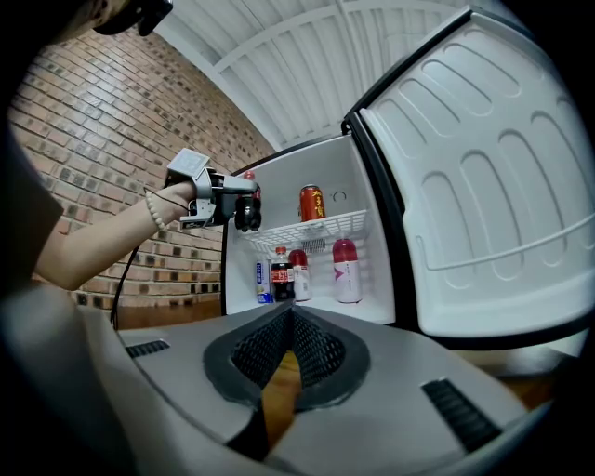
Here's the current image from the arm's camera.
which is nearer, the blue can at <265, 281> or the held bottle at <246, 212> the held bottle
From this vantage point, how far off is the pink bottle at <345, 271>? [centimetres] 32.7 cm
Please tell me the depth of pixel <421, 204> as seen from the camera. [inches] 5.7 in
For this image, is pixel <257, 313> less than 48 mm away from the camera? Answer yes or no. no
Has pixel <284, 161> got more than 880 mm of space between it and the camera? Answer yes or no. no
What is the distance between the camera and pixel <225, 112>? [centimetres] 89.1 cm
